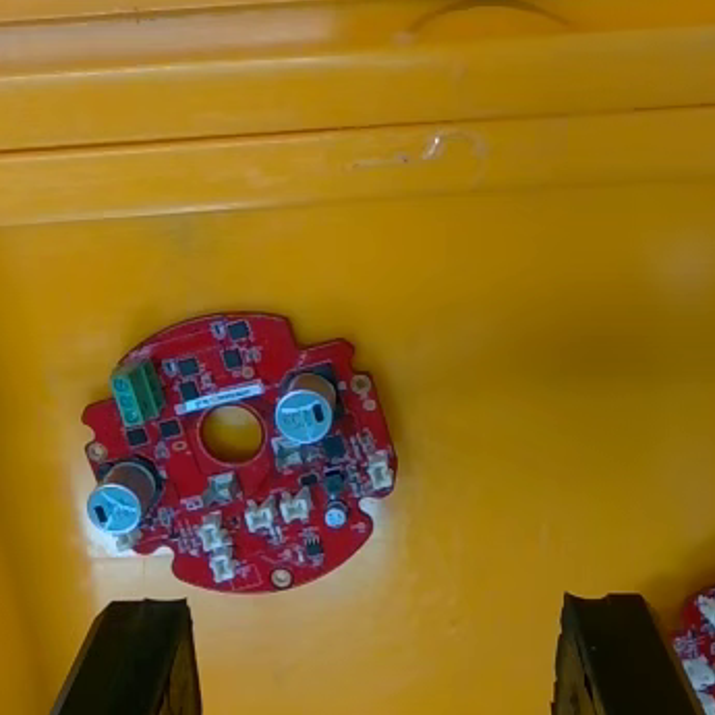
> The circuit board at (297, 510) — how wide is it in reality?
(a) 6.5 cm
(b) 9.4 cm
b
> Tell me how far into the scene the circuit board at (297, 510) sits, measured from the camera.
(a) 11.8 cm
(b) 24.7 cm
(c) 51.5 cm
b
